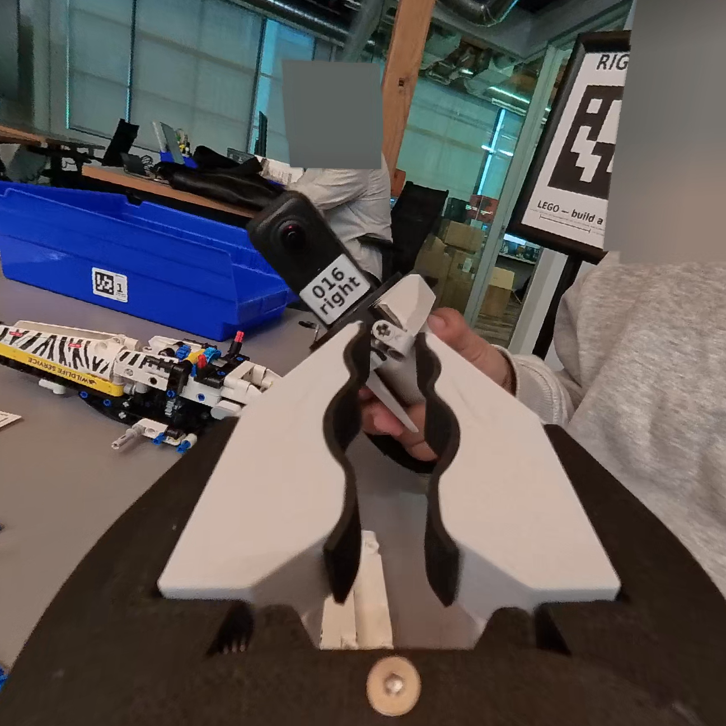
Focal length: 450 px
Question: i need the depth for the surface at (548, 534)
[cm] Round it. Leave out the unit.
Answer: 7

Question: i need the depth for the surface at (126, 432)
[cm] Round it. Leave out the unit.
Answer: 30

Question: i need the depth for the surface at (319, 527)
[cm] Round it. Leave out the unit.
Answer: 7

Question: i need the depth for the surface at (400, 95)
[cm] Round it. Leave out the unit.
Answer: 269

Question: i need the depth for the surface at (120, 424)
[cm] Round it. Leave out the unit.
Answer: 33

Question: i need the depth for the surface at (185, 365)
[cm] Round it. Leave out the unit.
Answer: 30

